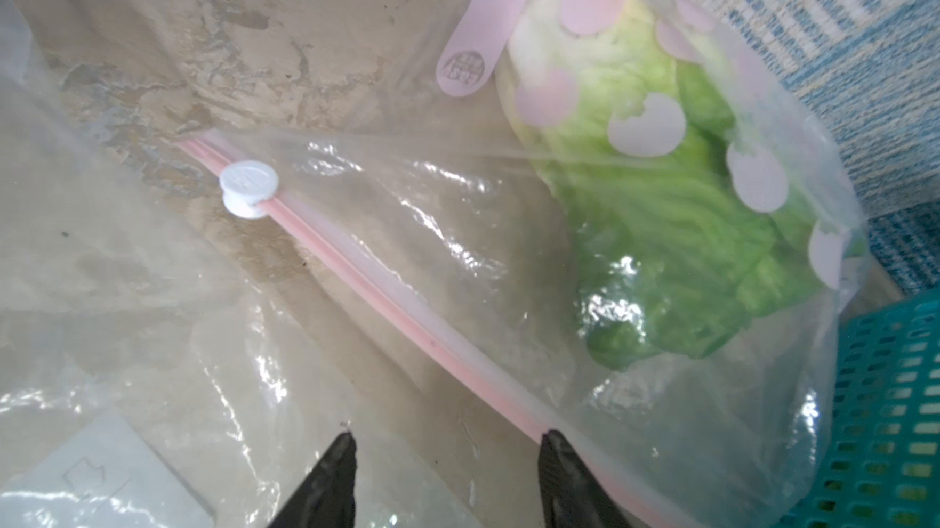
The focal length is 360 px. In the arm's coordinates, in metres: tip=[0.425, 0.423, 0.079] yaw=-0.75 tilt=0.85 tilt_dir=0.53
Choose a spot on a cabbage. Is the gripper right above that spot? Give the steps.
Cabbage: pixel (689, 264)
Where the gripper would land: (408, 436)
Gap right in the picture ≈ 0.096 m
Gap up in the picture ≈ 0.061 m
Picture right, in the arm's axes = (cos(yaw), sin(yaw)) = (cos(-0.75), sin(-0.75)) = (0.732, -0.682)
Picture up, in the arm's axes = (-sin(yaw), cos(yaw)) = (0.682, 0.732)
Move = gap right * picture right + gap up * picture up = 0.096 * (0.732, -0.682) + 0.061 * (0.682, 0.732) = (0.112, -0.021) m
Target = tip + move = (0.425, 0.423) + (0.112, -0.021) = (0.537, 0.402) m
Distance to move = sqrt(0.112^2 + (-0.021)^2) = 0.114 m
Lined up (within 0.02 m)? 0.114 >= 0.02, so no
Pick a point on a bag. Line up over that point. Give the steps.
Bag: pixel (149, 406)
Where the gripper would land: (408, 436)
Gap right in the picture ≈ -0.092 m
Gap up in the picture ≈ 0.011 m
Picture right, in the arm's axes = (cos(yaw), sin(yaw)) = (cos(-0.75), sin(-0.75)) = (0.732, -0.682)
Picture up, in the arm's axes = (-sin(yaw), cos(yaw)) = (0.682, 0.732)
Move = gap right * picture right + gap up * picture up = -0.092 * (0.732, -0.682) + 0.011 * (0.682, 0.732) = (-0.060, 0.071) m
Target = tip + move = (0.425, 0.423) + (-0.060, 0.071) = (0.365, 0.494) m
Distance to move = sqrt((-0.060)^2 + 0.071^2) = 0.093 m
Lined up before the move (within 0.02 m)? 0.093 >= 0.02, so no
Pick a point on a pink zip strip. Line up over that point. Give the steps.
Pink zip strip: pixel (209, 148)
Where the gripper would land: (408, 436)
Gap right in the picture ≈ -0.092 m
Gap up in the picture ≈ 0.106 m
Picture right, in the arm's axes = (cos(yaw), sin(yaw)) = (cos(-0.75), sin(-0.75)) = (0.732, -0.682)
Picture up, in the arm's axes = (-sin(yaw), cos(yaw)) = (0.682, 0.732)
Move = gap right * picture right + gap up * picture up = -0.092 * (0.732, -0.682) + 0.106 * (0.682, 0.732) = (0.005, 0.140) m
Target = tip + move = (0.425, 0.423) + (0.005, 0.140) = (0.430, 0.563) m
Distance to move = sqrt(0.005^2 + 0.140^2) = 0.140 m
Lined up before the move (within 0.02 m)? 0.140 >= 0.02, so no
